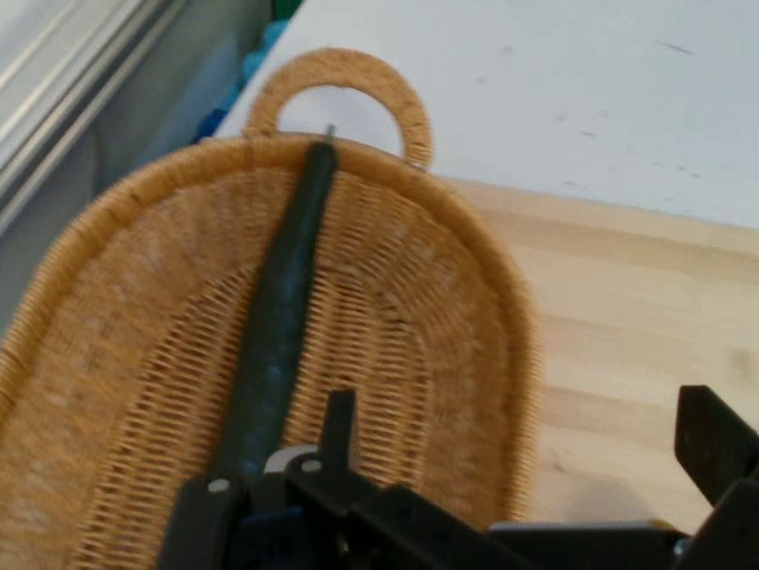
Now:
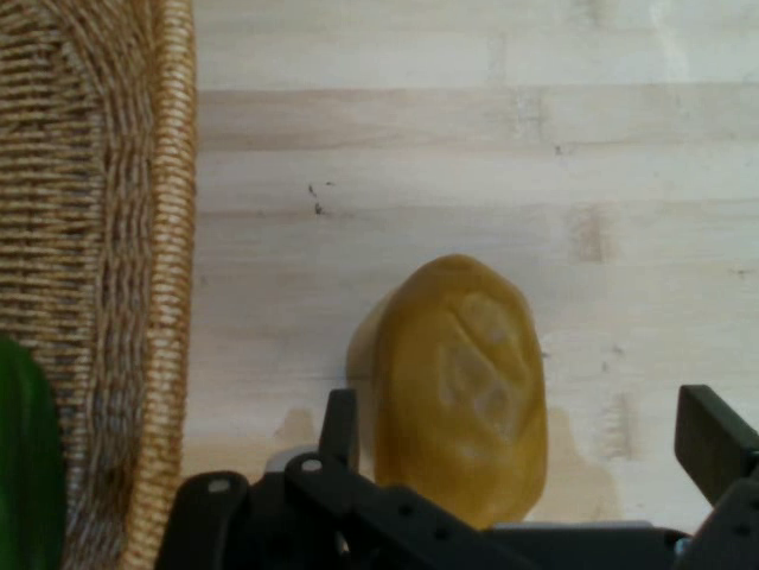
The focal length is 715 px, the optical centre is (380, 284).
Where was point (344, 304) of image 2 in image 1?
hidden
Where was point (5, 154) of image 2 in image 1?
[377, 397]
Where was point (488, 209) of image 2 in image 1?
[675, 492]
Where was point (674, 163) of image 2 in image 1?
out of view
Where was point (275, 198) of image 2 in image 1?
[536, 457]
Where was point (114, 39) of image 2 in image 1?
[453, 339]
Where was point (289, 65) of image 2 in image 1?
[550, 371]
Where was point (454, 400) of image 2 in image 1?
out of view
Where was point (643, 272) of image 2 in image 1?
out of view
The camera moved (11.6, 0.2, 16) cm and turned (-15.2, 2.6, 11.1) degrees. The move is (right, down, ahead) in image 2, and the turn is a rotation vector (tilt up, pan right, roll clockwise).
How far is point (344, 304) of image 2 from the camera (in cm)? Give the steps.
Same point in image 1: hidden, so can't triangulate
Depth: about 26.0 cm
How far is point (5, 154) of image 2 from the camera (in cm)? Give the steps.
Same point in image 1: (377, 397)
Lens distortion: small
With the camera's turn undone = (377, 397) rotated by (15.2, -2.6, -11.1) degrees = (348, 209)
Disparity in x = 348 - 5 = 343 px
Pixels from centre = 348 - 380 = -32 px
Depth = (focal length * move right - pixels from centre * move ahead) / disparity = (715 * 11.6 - (-32) * 16) / 343 = (8294 - (-512)) / 343 = 8806 / 343 = 25.7 cm
